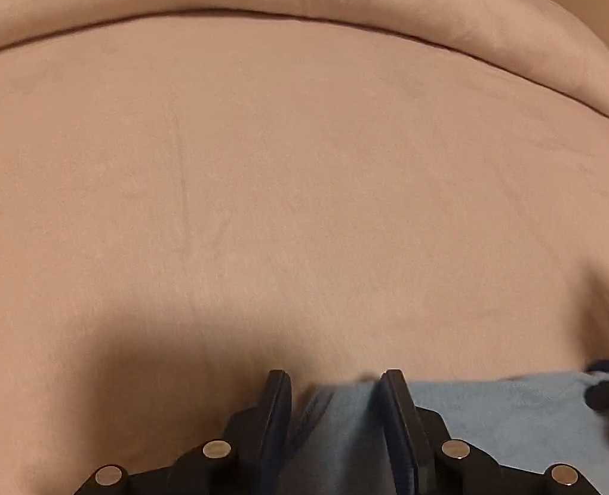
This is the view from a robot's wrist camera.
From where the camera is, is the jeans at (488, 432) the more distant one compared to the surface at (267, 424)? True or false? True.
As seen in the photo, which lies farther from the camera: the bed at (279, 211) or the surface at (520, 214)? The surface at (520, 214).
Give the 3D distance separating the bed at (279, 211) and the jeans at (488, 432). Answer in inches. Looks like 4.3 inches.
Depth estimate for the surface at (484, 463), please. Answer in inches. I'd say 2.4 inches.
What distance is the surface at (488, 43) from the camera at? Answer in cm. Looks like 25.7 centimetres.
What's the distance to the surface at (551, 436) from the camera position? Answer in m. It's roughly 0.106 metres from the lens.
